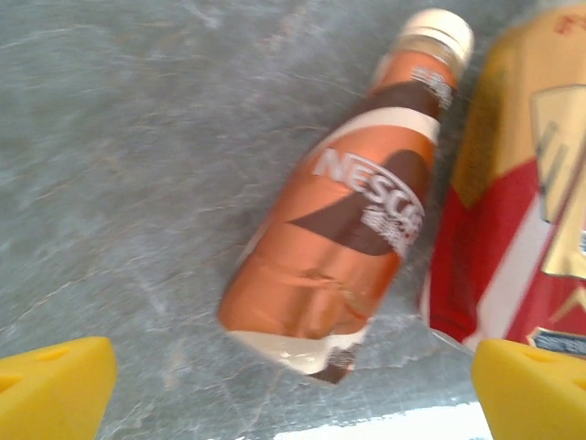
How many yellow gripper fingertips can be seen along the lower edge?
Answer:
Two fingertips
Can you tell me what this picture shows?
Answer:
A Nescafé bottle with an orange and brown wrapper lies on a grey marbled surface beside a red and gold package, with two yellow gripper fingertips at the bottom corners.
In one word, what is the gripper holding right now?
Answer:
Nothing
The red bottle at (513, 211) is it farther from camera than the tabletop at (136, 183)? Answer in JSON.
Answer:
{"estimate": false}
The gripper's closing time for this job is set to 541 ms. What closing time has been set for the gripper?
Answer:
The gripper's closing time is set to 541 ms.
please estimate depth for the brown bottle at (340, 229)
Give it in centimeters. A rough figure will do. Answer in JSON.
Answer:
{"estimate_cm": 12}
